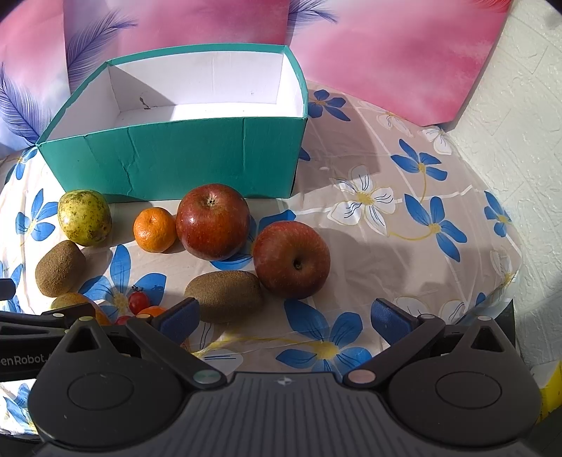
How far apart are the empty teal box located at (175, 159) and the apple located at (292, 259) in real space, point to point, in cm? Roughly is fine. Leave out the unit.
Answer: 14
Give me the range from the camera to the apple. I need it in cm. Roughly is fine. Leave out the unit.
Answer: 20
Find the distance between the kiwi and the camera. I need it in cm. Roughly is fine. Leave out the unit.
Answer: 20
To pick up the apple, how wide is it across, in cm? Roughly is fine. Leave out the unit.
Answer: 6
